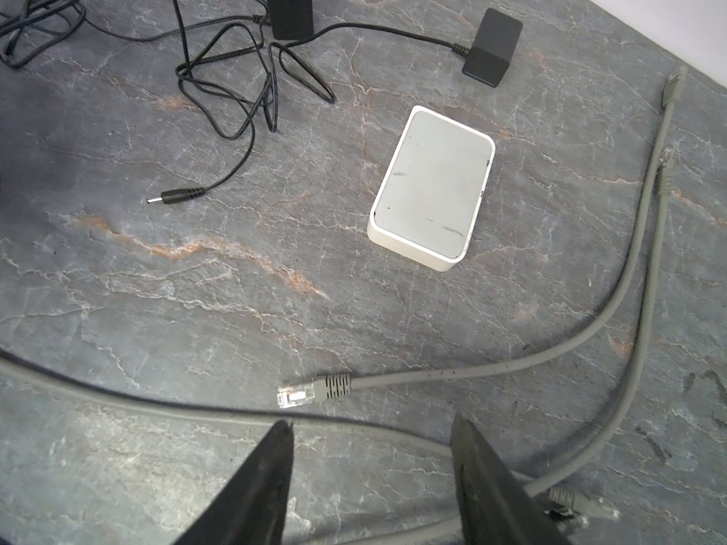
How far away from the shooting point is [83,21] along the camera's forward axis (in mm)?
248

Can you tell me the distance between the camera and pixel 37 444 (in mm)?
179

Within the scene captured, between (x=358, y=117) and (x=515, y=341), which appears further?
(x=358, y=117)

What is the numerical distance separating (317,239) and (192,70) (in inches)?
6.61

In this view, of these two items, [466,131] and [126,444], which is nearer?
[126,444]

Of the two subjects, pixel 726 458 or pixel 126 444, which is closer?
pixel 126 444

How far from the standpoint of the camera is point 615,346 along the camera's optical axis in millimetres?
221

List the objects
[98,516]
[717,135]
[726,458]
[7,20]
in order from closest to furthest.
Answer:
[98,516], [726,458], [7,20], [717,135]

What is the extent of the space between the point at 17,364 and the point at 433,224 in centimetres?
26.2

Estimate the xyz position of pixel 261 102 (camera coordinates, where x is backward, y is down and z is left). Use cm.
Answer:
(-23.8, -12.4, 7.9)

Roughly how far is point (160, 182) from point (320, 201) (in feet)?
0.371

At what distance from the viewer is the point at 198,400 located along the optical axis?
0.191 metres

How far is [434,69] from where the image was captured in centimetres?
26.9

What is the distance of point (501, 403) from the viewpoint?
206mm

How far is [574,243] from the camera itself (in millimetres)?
239

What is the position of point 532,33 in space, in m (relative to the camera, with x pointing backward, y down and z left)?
(-0.292, -0.222, -0.167)

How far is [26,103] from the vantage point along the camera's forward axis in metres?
0.226

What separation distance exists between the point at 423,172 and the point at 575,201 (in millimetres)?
138

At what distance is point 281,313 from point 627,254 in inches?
10.71

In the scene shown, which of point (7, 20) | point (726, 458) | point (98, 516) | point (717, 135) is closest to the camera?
point (98, 516)

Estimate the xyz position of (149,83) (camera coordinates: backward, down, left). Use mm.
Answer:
(-240, -137, 166)

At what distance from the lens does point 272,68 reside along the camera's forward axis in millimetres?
248

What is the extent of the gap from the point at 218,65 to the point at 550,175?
288mm
